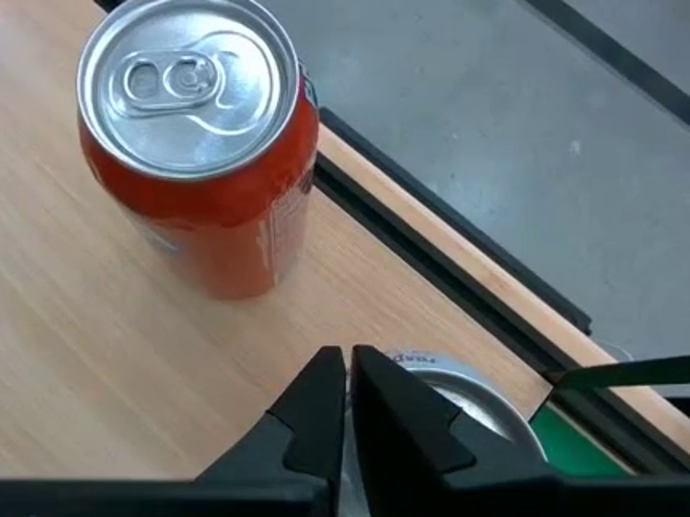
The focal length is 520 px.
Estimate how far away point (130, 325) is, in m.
0.233
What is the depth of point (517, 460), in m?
0.062
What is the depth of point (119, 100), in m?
0.125
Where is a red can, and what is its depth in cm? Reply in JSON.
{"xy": [194, 93], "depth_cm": 12.5}
